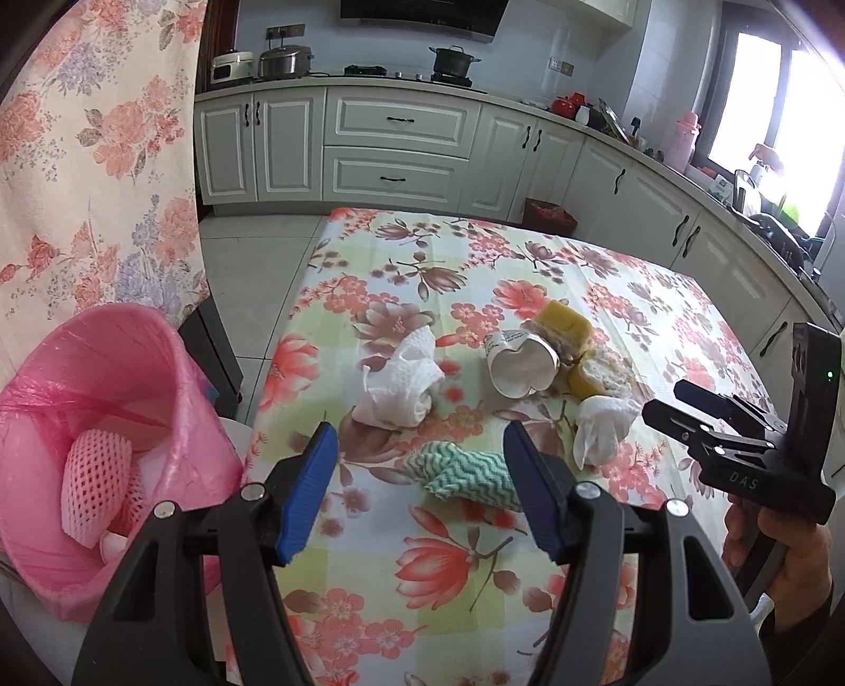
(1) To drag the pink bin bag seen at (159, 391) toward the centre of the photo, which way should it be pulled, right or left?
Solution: right
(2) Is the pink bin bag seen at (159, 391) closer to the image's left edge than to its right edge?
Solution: yes
